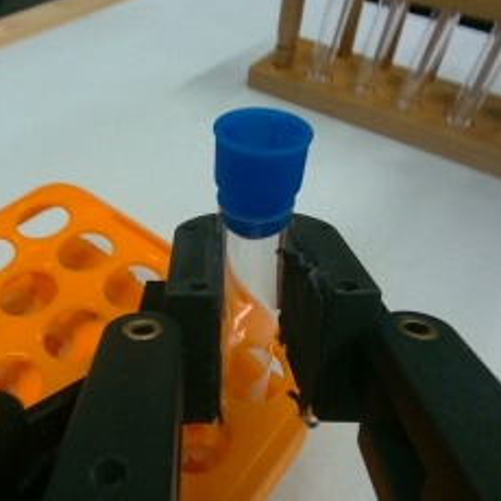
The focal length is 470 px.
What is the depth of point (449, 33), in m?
0.26
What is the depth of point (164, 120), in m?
0.30
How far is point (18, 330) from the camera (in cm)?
13.4
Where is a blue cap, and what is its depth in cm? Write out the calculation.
Pixel: (262, 136)
Opposite edges: (263, 110), (263, 236)
Span in pixels = 236 - 110 = 126 px
True span ~ 2.2 cm
Depth = focal length * true span / span in pixels = 470 * 2.2 / 126 = 8.2 cm
